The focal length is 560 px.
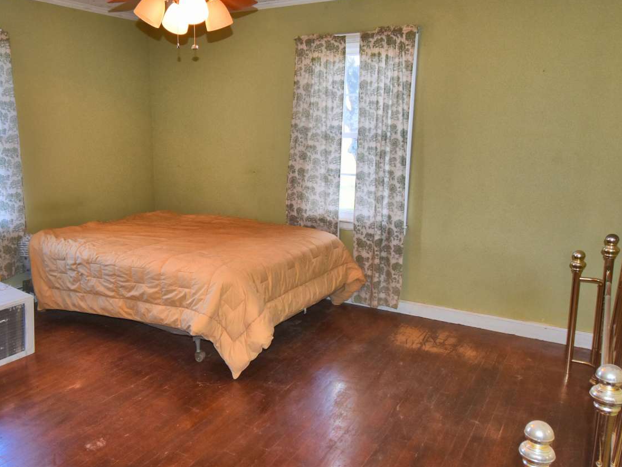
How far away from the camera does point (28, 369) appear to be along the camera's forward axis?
10.8 ft

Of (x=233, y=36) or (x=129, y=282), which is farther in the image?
(x=233, y=36)

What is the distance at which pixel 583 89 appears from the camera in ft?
12.8

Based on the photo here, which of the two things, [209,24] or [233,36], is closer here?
[209,24]

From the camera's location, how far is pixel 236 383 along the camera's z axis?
3.27 m

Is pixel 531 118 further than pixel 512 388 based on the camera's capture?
Yes

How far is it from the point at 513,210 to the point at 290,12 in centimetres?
239

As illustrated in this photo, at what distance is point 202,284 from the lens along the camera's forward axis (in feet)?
10.9

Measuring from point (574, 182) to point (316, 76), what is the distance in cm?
205

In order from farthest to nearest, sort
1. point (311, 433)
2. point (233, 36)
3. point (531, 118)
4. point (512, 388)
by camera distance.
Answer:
point (233, 36) → point (531, 118) → point (512, 388) → point (311, 433)

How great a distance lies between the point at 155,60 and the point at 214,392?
11.8ft

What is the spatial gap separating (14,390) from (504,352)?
3.14m

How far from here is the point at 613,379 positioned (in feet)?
3.45

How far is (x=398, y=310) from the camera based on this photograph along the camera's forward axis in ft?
15.3

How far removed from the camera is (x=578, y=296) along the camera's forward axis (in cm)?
367

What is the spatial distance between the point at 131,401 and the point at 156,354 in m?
0.67

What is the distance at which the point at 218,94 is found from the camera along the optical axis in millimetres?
5122

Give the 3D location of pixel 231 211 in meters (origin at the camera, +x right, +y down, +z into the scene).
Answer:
(-0.77, -0.21, 5.26)

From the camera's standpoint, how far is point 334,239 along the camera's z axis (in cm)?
439

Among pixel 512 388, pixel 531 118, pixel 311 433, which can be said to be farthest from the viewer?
pixel 531 118

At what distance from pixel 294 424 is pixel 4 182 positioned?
114 inches

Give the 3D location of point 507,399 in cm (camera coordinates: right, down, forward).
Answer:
(109, 93, 326)

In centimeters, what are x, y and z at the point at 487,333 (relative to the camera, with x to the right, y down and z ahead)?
(128, 74, 430)
